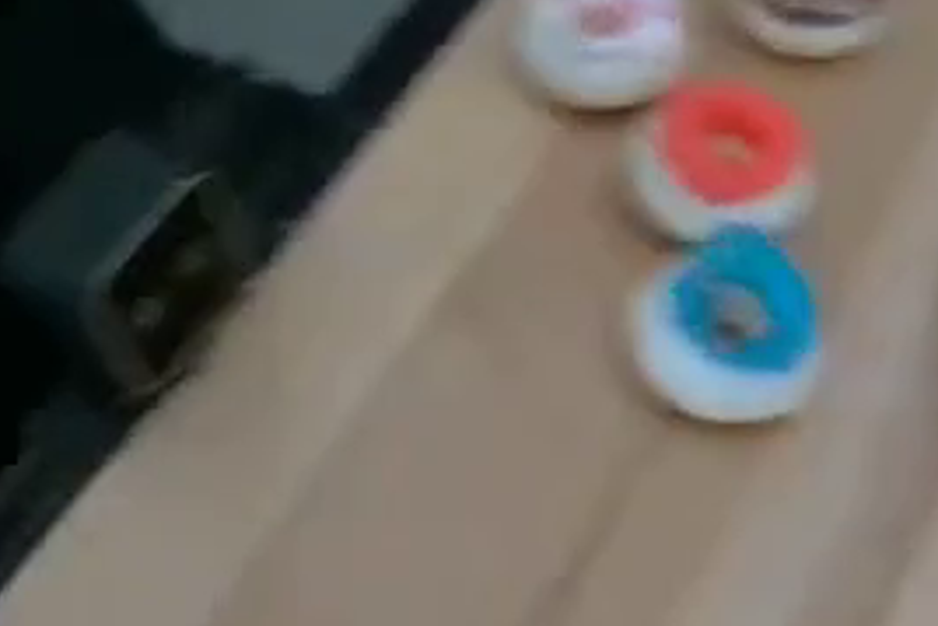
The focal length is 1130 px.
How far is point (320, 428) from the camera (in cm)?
28.4
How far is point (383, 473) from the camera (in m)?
0.280
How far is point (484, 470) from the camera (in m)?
0.282
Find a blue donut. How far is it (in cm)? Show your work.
Pixel: (743, 264)
Edge pixels: (694, 253), (803, 362)
Span in pixels = √((803 - 694)² + (362 - 253)²) = 154 px
Physical span ≈ 3.9 cm
Distance from the camera = focal length × physical span / span in pixels = 1130 × 3.9 / 154 = 28.6 cm
